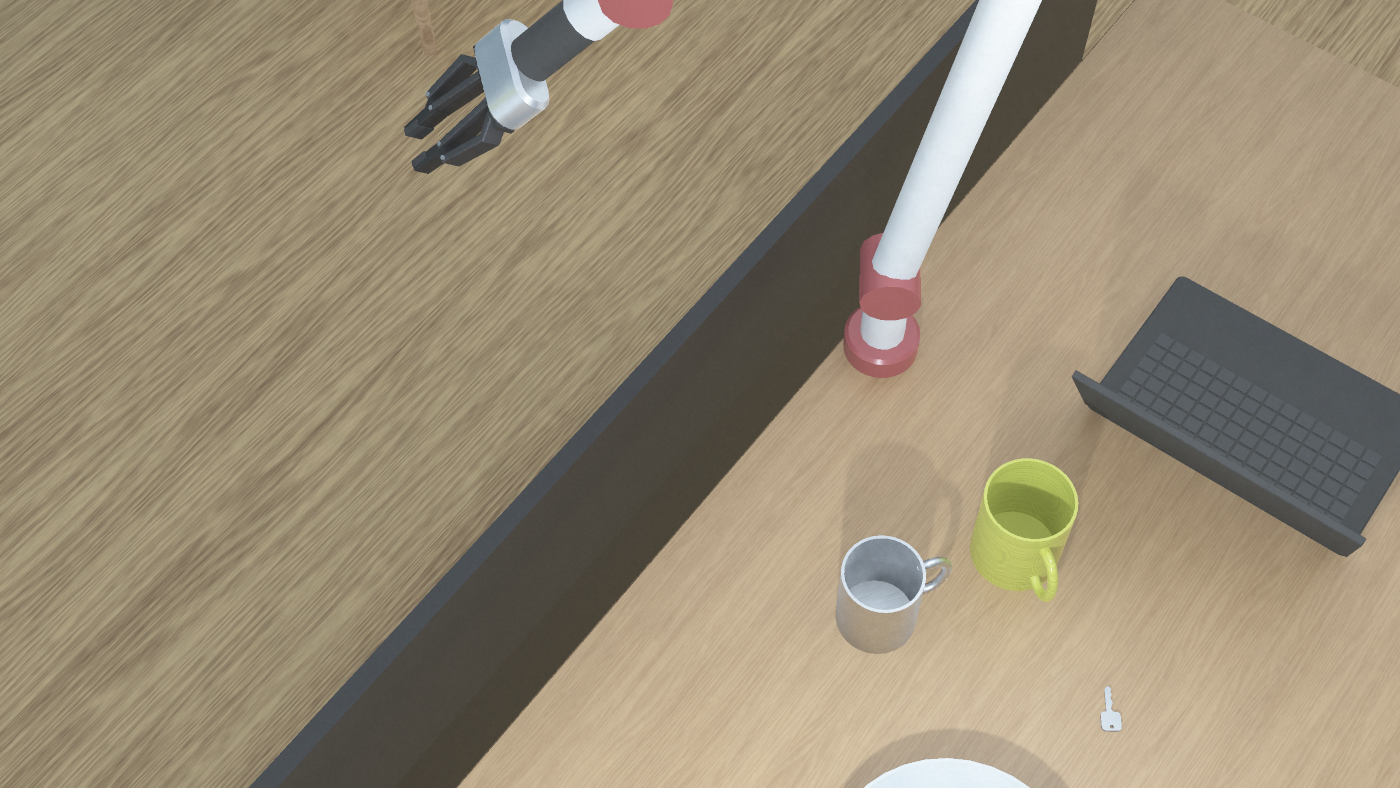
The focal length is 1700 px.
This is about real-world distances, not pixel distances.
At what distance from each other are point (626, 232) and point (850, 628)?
1.508 m

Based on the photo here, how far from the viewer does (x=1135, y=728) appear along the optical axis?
1.658 m

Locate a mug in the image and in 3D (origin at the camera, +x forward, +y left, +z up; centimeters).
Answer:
(883, 587), at (173.5, -18.8, -19.8)

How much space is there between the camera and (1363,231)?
195.9 cm

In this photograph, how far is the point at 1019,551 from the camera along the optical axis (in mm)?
1658

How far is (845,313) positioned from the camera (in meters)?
2.123

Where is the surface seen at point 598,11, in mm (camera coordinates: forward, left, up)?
(1455, 87, 328)

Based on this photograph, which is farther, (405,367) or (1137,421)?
(405,367)

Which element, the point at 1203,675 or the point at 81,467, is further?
the point at 81,467

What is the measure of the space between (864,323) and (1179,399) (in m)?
0.351

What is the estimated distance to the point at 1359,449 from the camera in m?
1.798

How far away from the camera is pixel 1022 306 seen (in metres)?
1.913

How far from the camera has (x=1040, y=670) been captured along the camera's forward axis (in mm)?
1691

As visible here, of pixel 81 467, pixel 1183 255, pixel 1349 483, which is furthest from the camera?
pixel 81 467

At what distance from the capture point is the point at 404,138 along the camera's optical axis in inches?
125.36

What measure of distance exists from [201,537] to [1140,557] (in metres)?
1.622

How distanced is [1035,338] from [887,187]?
25.7 cm

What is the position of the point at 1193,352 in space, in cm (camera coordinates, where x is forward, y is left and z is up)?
(186.3, -54.2, 4.6)
